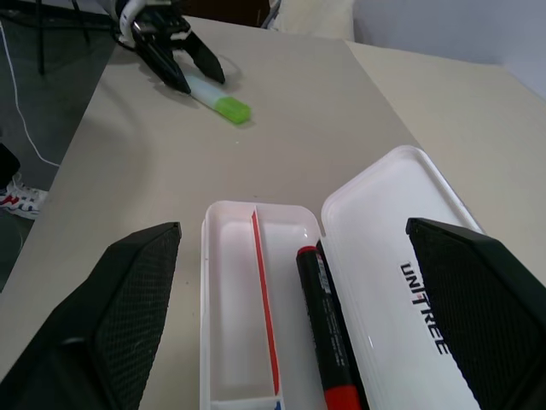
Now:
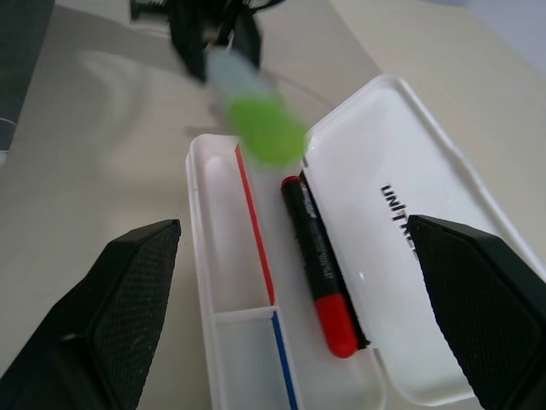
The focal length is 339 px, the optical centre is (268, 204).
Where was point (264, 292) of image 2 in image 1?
[269, 379]
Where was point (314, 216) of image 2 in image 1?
[328, 292]
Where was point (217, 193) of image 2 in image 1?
[229, 263]
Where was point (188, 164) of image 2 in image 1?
[203, 231]
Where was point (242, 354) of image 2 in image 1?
out of view
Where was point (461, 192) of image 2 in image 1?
hidden
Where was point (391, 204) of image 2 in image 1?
[411, 285]
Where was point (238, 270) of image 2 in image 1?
[243, 350]
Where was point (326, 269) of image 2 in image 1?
[338, 354]
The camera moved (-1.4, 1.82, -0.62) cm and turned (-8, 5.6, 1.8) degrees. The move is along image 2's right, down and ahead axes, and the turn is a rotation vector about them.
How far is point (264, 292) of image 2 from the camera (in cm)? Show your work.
In image 1: (269, 379)
Lens distortion: small
With the camera's turn undone = (269, 379) rotated by (8, -5.6, -1.8) degrees = (241, 324)
Disparity in y = 324 - 292 = 32 px
Pixels from centre = 324 - 204 = 120 px
Depth = (focal length × move down - pixels from centre × move ahead) / disparity = (339 × 1.82 - 120 × (-0.62)) / 32 = (616.98 - (-74.4)) / 32 = 691.38 / 32 = 21.6 cm
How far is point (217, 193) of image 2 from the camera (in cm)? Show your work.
In image 1: (229, 263)
Lens distortion: small
With the camera's turn undone = (229, 263) rotated by (8, -5.6, -1.8) degrees = (197, 217)
Disparity in y = 217 - 193 = 24 px
Pixels from centre = 217 - 204 = 13 px
Depth = (focal length × move down - pixels from centre × move ahead) / disparity = (339 × 1.82 - 13 × (-0.62)) / 24 = (616.98 - (-8.06)) / 24 = 625.04 / 24 = 26.0 cm
